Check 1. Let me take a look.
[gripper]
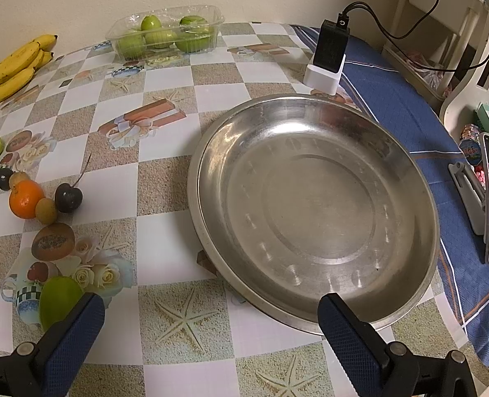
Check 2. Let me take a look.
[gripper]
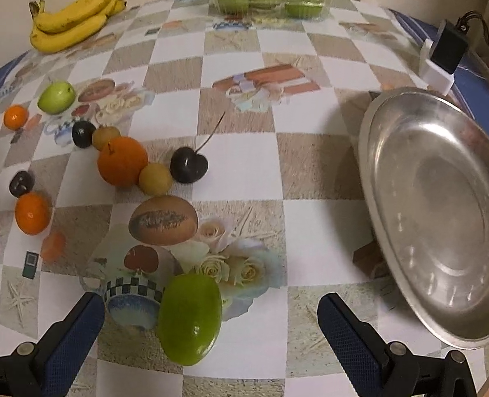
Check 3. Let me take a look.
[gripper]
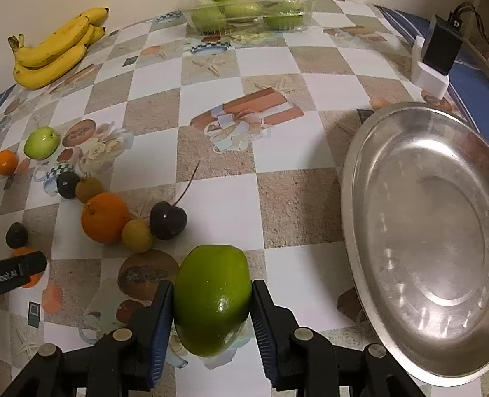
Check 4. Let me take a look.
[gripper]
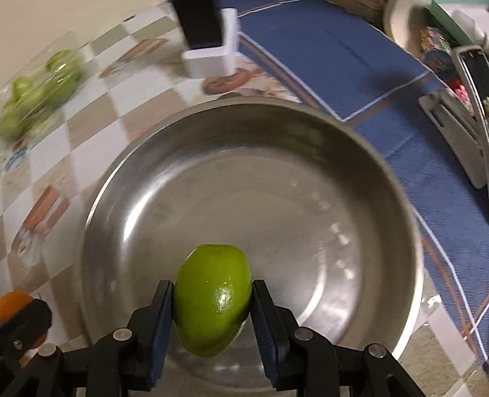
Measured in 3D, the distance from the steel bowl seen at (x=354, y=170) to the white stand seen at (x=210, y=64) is 17.0 cm.
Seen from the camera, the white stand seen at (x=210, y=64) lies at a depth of 23.0 cm.
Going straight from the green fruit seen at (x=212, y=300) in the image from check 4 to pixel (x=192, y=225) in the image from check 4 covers 9.4 cm.
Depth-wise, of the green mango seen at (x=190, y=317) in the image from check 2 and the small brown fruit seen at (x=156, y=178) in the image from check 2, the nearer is the green mango.
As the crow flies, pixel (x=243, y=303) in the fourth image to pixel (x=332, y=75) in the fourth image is 23.8 cm.
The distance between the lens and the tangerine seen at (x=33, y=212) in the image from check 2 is 15.8 cm.
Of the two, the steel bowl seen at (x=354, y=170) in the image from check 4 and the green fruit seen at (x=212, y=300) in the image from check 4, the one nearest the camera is the green fruit.
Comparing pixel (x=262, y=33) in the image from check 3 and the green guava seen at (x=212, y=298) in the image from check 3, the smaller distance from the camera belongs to the green guava seen at (x=212, y=298) in the image from check 3.
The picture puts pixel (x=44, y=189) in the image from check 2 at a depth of 19.6 cm.
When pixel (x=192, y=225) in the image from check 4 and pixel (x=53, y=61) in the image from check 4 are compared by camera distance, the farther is pixel (x=53, y=61) in the image from check 4.
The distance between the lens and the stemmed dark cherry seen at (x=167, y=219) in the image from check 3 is 17.3 cm.
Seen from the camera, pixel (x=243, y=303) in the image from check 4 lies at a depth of 10.3 cm.
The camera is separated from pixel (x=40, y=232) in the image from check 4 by 19.6 cm.
